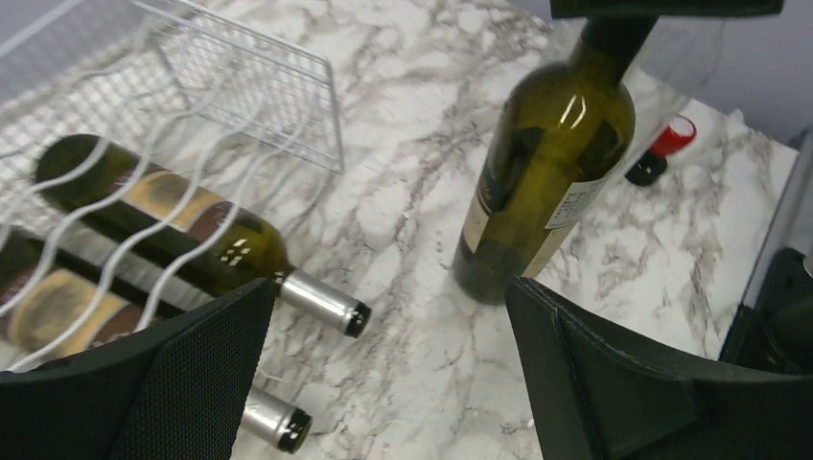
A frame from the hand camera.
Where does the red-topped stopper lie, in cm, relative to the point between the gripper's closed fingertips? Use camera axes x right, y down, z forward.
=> (26.6, -11.5, 24.7)
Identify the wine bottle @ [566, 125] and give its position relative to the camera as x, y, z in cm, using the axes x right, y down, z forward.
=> (7.9, -5.6, 20.9)
